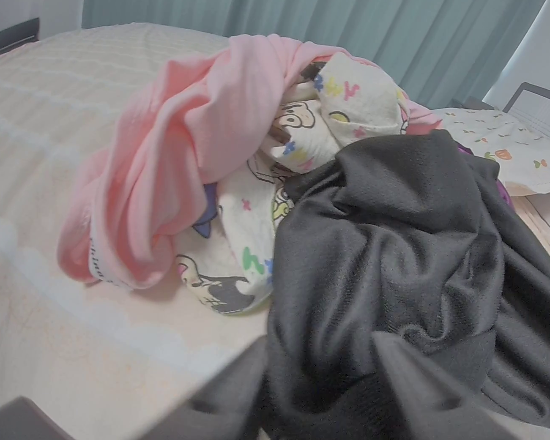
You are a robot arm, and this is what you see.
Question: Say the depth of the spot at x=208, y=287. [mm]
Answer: 97 mm

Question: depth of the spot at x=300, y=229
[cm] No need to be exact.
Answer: 11 cm

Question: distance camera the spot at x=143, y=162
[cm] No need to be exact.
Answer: 8 cm

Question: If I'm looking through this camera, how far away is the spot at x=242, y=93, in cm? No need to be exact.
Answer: 10 cm

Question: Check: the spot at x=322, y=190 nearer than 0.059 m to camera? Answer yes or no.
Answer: no

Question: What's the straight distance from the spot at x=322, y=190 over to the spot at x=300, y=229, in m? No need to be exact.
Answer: 0.03 m

